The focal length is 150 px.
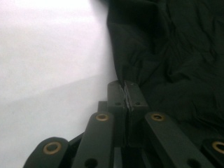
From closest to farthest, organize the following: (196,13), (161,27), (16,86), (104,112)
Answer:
(104,112) → (16,86) → (161,27) → (196,13)

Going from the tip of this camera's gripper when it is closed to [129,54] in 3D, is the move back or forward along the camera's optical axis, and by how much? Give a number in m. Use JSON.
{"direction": "forward", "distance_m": 0.037}

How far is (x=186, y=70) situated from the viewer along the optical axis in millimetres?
182

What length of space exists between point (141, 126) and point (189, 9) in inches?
8.97

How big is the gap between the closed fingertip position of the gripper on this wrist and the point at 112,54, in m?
0.039

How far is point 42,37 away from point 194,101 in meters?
0.160

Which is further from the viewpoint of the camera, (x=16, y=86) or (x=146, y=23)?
(x=146, y=23)

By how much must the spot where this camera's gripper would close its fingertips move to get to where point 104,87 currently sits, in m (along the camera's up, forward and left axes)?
(0.005, 0.009, 0.012)

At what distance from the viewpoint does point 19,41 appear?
0.364 ft

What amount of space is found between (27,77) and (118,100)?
6.7cm

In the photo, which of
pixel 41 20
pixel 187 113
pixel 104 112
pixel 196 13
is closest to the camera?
pixel 104 112

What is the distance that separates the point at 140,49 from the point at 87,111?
0.305ft

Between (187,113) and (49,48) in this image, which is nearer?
(49,48)

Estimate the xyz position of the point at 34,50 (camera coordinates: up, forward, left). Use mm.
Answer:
(25, 112, 59)

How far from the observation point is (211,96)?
17.7cm

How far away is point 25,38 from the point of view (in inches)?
4.46

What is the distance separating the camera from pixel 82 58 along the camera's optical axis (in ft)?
0.412

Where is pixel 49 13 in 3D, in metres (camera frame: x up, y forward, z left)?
(0.062, 0.131, 0.054)

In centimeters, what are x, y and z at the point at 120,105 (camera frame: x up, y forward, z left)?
(-1.1, 8.0, -0.5)

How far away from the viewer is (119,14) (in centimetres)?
16.7

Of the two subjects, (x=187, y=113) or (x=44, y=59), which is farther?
(x=187, y=113)

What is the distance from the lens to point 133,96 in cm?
8.5

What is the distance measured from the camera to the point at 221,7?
25.4 cm

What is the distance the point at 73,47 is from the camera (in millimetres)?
126

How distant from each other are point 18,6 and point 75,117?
0.335 ft

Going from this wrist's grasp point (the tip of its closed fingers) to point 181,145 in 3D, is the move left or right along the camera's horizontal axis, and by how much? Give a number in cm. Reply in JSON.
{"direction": "right", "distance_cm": 1.9}

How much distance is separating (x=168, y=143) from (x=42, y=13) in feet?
0.445
